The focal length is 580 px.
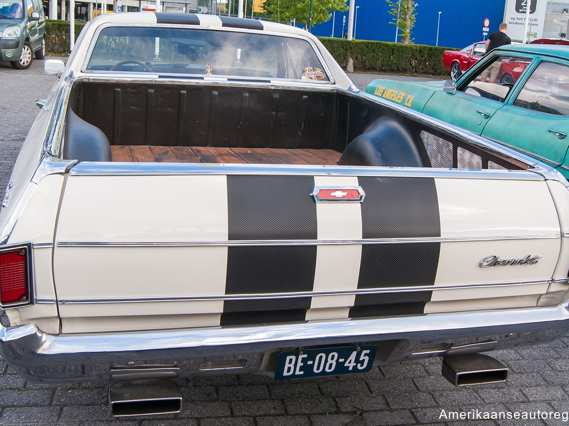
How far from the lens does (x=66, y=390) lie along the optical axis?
276 centimetres

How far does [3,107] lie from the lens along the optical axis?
32.1 feet

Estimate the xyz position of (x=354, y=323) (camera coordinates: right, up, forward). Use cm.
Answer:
(26, -42, 217)

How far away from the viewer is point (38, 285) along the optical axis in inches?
73.9

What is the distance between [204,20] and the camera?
4.61 metres

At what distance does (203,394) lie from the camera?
2.79 meters

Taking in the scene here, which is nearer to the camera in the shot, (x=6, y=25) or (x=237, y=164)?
(x=237, y=164)

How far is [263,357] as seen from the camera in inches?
83.4

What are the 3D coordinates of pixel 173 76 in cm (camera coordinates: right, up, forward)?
(-84, 104, 440)

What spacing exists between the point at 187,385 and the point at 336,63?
308 cm

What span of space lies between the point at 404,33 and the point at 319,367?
27.0 metres

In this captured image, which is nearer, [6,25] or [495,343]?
[495,343]

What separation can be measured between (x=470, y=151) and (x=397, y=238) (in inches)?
40.4

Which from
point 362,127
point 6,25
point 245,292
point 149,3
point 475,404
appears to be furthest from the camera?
point 149,3

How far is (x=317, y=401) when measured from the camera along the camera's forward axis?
2.78 meters

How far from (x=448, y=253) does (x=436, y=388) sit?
1100 mm

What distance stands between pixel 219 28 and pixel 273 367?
3.23 meters

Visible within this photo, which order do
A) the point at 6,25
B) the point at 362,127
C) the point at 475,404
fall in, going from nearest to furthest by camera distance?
1. the point at 475,404
2. the point at 362,127
3. the point at 6,25

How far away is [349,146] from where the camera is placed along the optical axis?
3.86 metres

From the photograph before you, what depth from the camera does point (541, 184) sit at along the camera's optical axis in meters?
2.32

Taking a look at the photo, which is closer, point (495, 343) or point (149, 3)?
point (495, 343)

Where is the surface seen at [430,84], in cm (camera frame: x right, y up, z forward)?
(165, 145, 650)

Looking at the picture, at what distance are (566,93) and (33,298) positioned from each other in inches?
164
